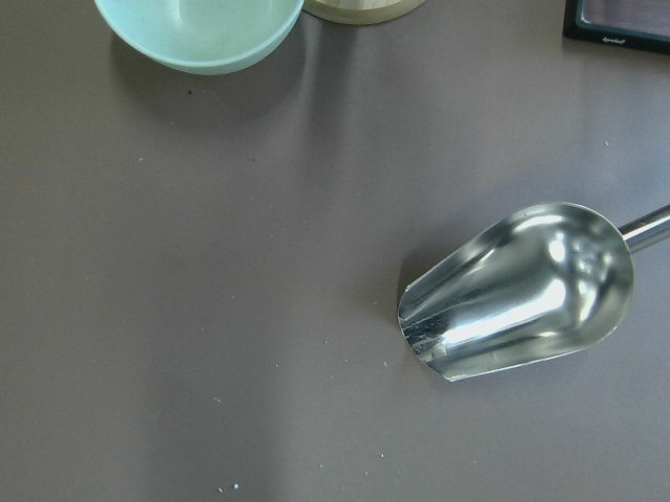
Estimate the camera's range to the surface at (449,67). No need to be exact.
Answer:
The distance from the camera to the surface at (449,67) is 0.35 meters.
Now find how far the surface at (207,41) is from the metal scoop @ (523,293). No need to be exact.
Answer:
The 3D distance between the metal scoop @ (523,293) and the surface at (207,41) comes to 0.28 meters.
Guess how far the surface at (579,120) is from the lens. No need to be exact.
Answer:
Looking through the camera, the surface at (579,120) is about 0.35 meters away.
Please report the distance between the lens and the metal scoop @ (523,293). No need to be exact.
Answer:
From the lens, the metal scoop @ (523,293) is about 0.32 meters away.
